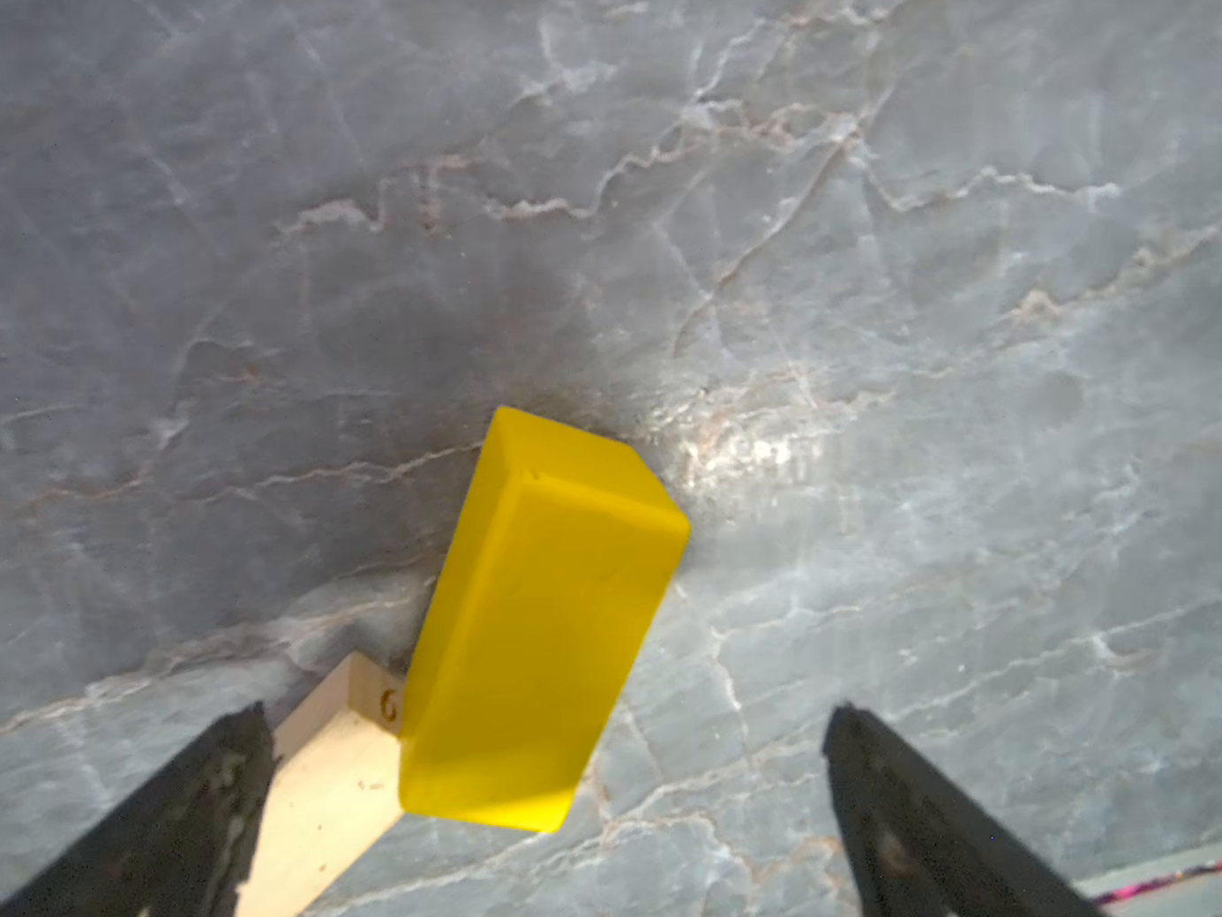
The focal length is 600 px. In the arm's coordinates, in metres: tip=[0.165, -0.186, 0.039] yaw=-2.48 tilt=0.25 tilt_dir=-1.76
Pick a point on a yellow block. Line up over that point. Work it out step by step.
Yellow block: at (573, 527)
Where the gripper would land: (531, 747)
Gap right in the picture ≈ 0.006 m
Gap up in the picture ≈ 0.037 m
Picture right, in the arm's axes = (cos(yaw), sin(yaw)) = (cos(-2.48), sin(-2.48)) = (-0.789, -0.614)
Picture up, in the arm's axes = (-sin(yaw), cos(yaw)) = (0.614, -0.789)
Move = gap right · picture right + gap up · picture up = 0.006 · (-0.789, -0.614) + 0.037 · (0.614, -0.789) = (0.018, -0.033) m
New position = tip + move = (0.165, -0.186) + (0.018, -0.033) = (0.183, -0.219) m
Length of the move = √(0.018² + (-0.033)²) = 0.038 m
Lined up already (within 0.02 m)? 0.038 ≥ 0.02, so no
